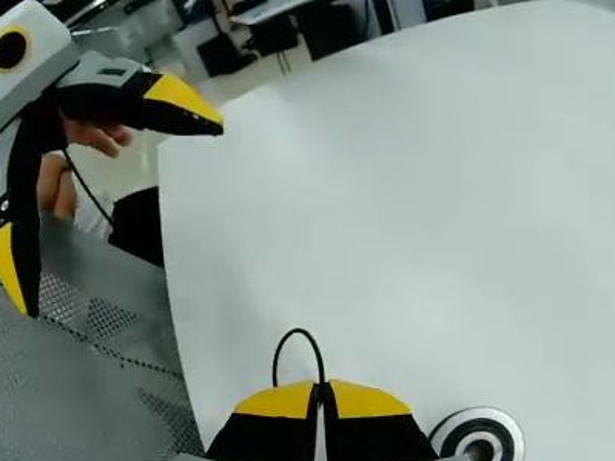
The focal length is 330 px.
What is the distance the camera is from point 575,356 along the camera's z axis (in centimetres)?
11.5

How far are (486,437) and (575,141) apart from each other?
0.250 meters

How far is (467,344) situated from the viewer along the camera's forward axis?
5.68 inches

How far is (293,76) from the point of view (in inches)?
17.94

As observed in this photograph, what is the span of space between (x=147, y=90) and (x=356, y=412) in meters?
0.170

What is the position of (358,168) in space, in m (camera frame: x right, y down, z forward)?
(0.041, -0.050, 0.261)

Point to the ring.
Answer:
(289, 347)

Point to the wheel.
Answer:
(480, 443)

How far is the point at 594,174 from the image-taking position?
0.176m

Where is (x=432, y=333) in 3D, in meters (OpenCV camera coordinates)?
(0.064, 0.054, 0.155)

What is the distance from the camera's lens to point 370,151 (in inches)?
10.68

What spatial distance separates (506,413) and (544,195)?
156 millimetres

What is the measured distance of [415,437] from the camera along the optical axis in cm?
6.5

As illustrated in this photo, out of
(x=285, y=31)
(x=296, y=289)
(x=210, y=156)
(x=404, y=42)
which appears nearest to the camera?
(x=296, y=289)

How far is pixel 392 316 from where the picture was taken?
170mm

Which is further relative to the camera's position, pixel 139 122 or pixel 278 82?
pixel 278 82

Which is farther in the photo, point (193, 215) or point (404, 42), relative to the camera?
point (404, 42)

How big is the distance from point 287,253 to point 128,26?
5.410 meters

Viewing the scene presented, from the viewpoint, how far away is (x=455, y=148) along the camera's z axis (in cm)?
24.2
